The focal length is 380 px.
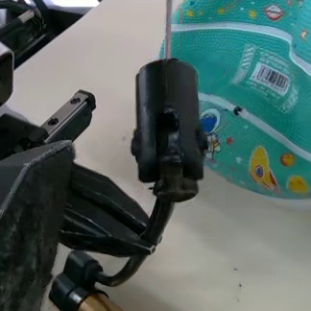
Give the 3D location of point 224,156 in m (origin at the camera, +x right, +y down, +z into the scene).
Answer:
(0.043, 0.001, 0.228)

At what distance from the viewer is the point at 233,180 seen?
0.778 feet

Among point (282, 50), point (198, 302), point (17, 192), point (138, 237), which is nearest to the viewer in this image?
point (17, 192)

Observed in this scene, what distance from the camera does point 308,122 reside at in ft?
0.638

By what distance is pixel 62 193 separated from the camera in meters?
0.093

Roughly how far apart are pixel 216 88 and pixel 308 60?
6.6 cm

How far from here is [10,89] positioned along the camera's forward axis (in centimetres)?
18.1

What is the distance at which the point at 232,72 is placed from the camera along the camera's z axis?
228 millimetres

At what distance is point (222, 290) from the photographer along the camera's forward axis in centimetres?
25.1

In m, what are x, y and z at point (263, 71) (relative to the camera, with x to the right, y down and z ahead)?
(0.064, -0.049, 0.215)

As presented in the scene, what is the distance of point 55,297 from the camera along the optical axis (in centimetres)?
26.4

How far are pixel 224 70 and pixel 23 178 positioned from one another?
0.183m

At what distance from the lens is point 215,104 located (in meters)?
0.234

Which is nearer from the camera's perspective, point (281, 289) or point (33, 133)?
point (33, 133)

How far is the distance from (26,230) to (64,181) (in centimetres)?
2.6

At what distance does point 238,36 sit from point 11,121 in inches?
5.46

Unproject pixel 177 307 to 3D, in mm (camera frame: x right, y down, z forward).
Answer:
(15, 102, 259)

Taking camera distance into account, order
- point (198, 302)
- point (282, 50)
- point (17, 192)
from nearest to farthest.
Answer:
point (17, 192), point (282, 50), point (198, 302)

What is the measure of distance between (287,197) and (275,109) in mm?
51

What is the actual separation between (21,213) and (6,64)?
115 mm

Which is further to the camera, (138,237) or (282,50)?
(282,50)

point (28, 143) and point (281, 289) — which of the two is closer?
point (28, 143)

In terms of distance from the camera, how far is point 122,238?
15.8cm
